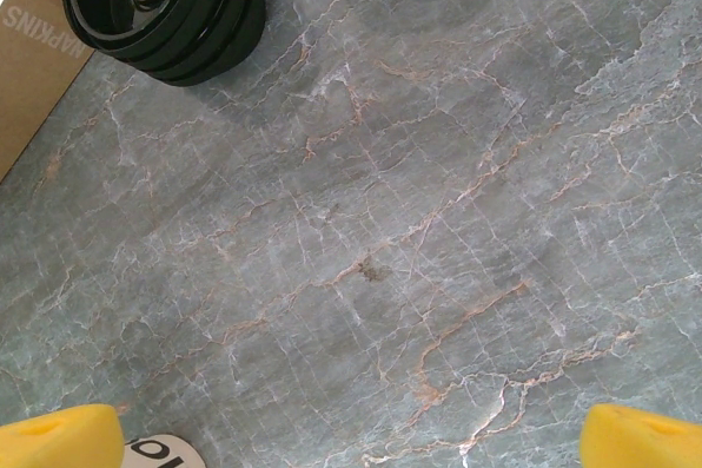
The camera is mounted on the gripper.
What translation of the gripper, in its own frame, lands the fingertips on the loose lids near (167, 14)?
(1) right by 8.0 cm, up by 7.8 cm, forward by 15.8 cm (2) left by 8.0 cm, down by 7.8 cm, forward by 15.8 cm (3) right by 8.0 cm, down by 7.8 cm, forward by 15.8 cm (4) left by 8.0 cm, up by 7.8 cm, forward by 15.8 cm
4
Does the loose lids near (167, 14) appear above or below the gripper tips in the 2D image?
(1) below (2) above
2
